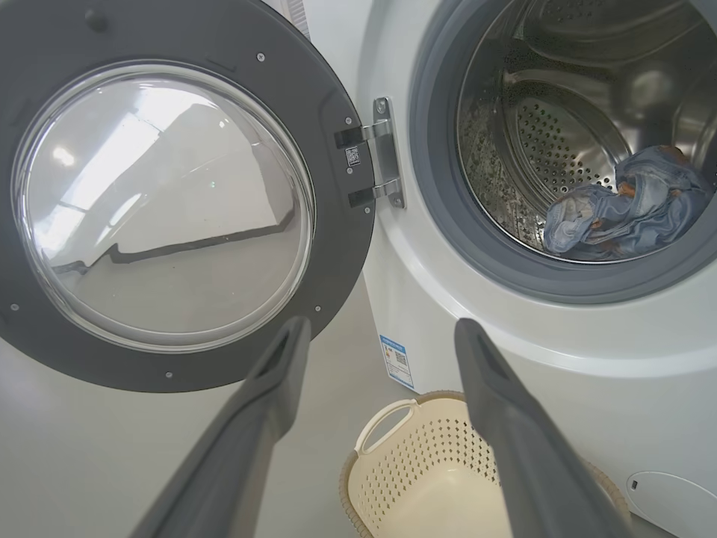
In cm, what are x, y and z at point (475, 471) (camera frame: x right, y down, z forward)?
(16.5, 28.7, 51.3)

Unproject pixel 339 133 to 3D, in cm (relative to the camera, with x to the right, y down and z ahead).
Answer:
(-2.3, -15.5, 41.8)

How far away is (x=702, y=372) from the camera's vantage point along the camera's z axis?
0.292 meters

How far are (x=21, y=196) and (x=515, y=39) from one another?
2.152 ft

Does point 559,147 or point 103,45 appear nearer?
point 103,45

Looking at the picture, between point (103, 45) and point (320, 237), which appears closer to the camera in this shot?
point (103, 45)

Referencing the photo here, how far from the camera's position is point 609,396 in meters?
0.370

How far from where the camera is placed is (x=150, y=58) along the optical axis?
12.76 inches

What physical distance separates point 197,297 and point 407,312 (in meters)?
0.300

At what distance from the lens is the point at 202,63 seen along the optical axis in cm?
33.9

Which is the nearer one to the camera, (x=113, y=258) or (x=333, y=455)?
(x=113, y=258)

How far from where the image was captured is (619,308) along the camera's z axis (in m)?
0.341

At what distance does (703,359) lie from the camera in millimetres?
293

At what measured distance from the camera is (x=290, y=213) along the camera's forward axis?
42.0 centimetres

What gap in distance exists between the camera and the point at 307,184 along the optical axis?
1.366 ft

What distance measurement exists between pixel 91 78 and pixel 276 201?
0.630ft

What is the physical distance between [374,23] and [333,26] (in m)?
0.055

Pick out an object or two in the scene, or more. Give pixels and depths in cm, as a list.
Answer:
- washing machine [641, 388]: 34.0 cm
